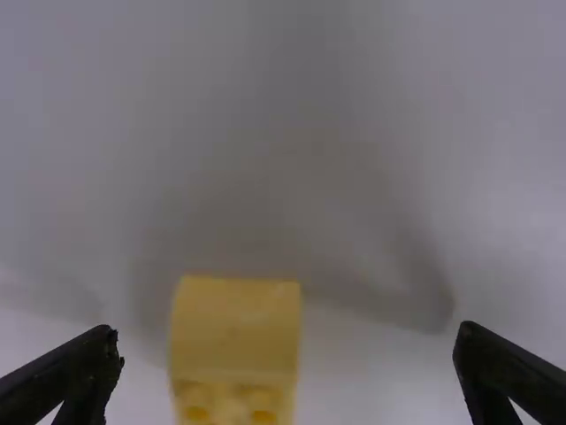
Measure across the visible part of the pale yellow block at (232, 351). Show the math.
True size: about 3.0 cm
Edges: (170, 349), (297, 355)
Size in pixels = sqrt((297 - 170)^2 + (355 - 349)^2) = 127 px
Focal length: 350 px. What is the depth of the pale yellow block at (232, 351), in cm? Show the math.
Depth = focal length * true size / size in pixels = 350 * 3.0 / 127 = 8.3 cm
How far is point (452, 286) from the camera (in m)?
0.093
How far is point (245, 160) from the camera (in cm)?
7.7
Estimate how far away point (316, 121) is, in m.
0.072
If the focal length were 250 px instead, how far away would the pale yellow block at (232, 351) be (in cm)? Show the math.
Depth = focal length * true size / size in pixels = 250 * 3.0 / 127 = 5.9 cm
